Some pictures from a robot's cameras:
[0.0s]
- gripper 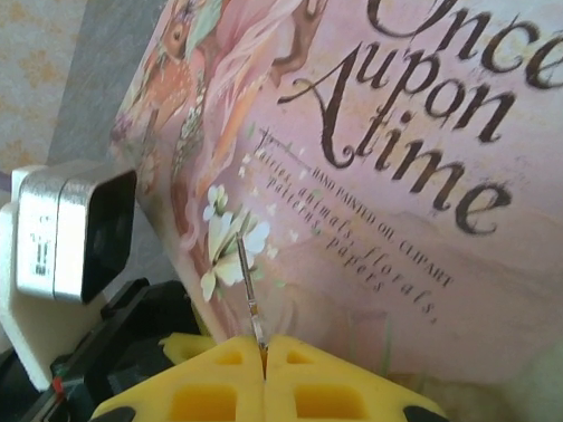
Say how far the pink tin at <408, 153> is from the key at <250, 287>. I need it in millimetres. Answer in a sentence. The real-world distance between the pink tin at <408, 153> and the key at <250, 287> is approximately 58 mm.
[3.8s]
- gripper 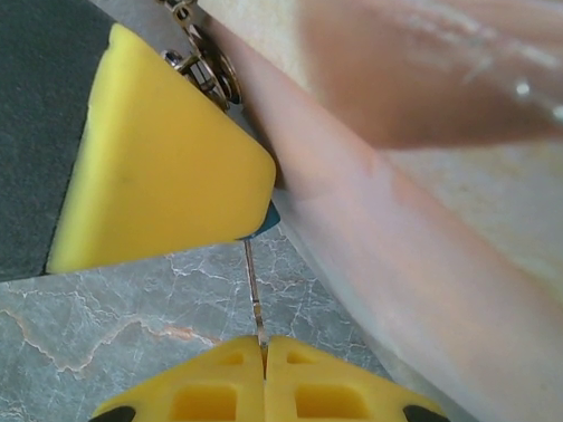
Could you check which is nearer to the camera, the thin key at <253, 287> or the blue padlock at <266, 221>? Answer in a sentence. The nearer to the camera, of the thin key at <253, 287> and the blue padlock at <266, 221>, is the blue padlock.
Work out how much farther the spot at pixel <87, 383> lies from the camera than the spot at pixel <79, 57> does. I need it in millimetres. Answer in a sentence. The depth offset of the spot at pixel <87, 383> relative to the spot at pixel <79, 57> is 167 mm.
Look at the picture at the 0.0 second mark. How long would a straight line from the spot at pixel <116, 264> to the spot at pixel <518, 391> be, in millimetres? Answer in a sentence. The actual distance between the spot at pixel <116, 264> and the spot at pixel <518, 391> is close to 139 mm.
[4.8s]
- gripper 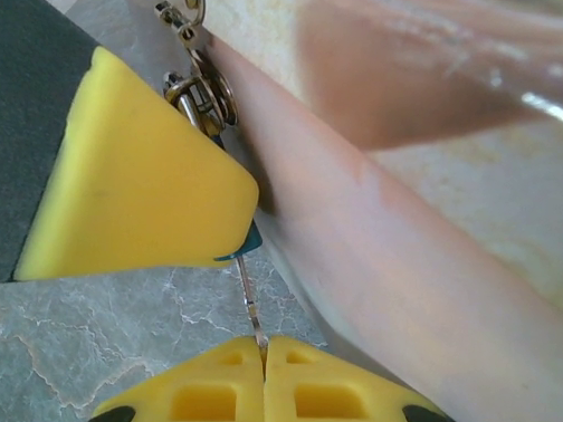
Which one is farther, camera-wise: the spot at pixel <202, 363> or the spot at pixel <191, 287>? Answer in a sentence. Between the spot at pixel <202, 363> and the spot at pixel <191, 287>, the greater distance from the camera belongs to the spot at pixel <191, 287>.
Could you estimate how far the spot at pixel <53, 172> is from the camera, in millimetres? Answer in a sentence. The distance between the lens and the spot at pixel <53, 172> is 60 mm.
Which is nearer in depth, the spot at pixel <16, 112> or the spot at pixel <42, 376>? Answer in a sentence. Between the spot at pixel <16, 112> and the spot at pixel <42, 376>, the lens is nearest to the spot at pixel <16, 112>.
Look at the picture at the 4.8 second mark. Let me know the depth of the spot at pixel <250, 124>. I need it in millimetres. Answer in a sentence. Seen from the camera, the spot at pixel <250, 124> lies at a depth of 92 mm.
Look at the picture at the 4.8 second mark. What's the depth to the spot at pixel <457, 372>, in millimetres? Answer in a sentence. From the lens, the spot at pixel <457, 372> is about 62 mm away.
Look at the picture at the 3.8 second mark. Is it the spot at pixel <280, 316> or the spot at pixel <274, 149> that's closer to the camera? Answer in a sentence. Of the spot at pixel <280, 316> and the spot at pixel <274, 149>, the camera is closer to the spot at pixel <274, 149>.
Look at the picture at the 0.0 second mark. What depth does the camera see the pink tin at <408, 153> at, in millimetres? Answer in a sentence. In camera coordinates, the pink tin at <408, 153> has a depth of 93 mm.
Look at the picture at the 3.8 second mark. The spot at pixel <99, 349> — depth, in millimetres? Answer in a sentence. Along the camera's viewing axis, the spot at pixel <99, 349> is 229 mm out.
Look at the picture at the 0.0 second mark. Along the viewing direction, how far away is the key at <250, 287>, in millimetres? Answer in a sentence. Seen from the camera, the key at <250, 287> lies at a depth of 124 mm.
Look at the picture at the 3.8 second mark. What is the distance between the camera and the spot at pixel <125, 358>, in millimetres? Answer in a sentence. The z-distance from the camera to the spot at pixel <125, 358> is 219 mm.
